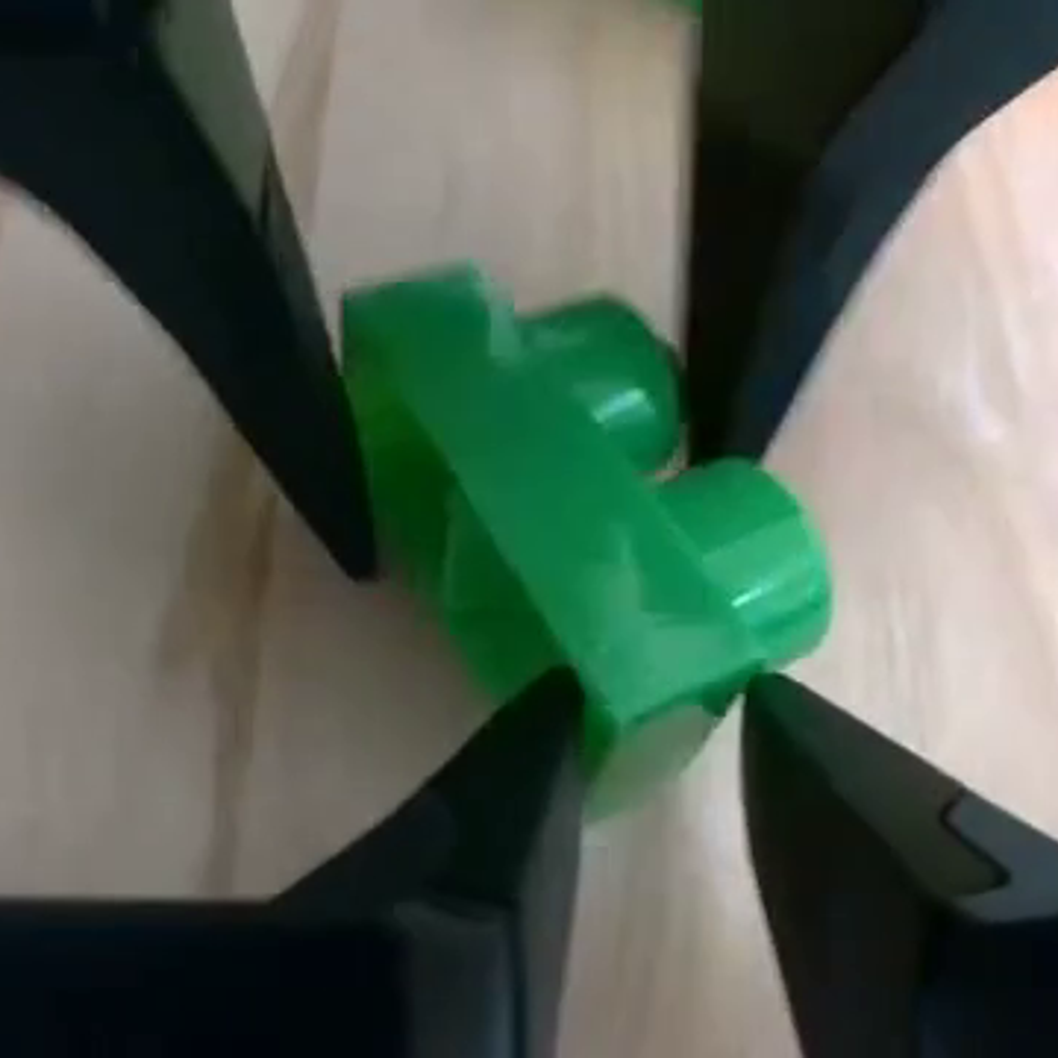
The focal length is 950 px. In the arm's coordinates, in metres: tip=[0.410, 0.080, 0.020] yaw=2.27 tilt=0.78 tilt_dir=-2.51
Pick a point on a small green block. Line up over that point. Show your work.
Small green block: pixel (615, 571)
Where the gripper would land: (659, 698)
Offset right in the picture ≈ -0.006 m
Offset up in the picture ≈ 0.008 m
Picture right, in the arm's axes = (cos(yaw), sin(yaw)) = (cos(2.27), sin(2.27)) = (-0.644, 0.765)
Picture up, in the arm's axes = (-sin(yaw), cos(yaw)) = (-0.765, -0.644)
Move = offset right × picture right + offset up × picture up = -0.006 × (-0.644, 0.765) + 0.008 × (-0.765, -0.644) = (-0.002, -0.010) m
New position = tip + move = (0.410, 0.080) + (-0.002, -0.010) = (0.408, 0.070) m
Length of the move = √((-0.002)² + (-0.010)²) = 0.010 m
Lined up before the move (within 0.02 m)? 0.010 < 0.02, so yes
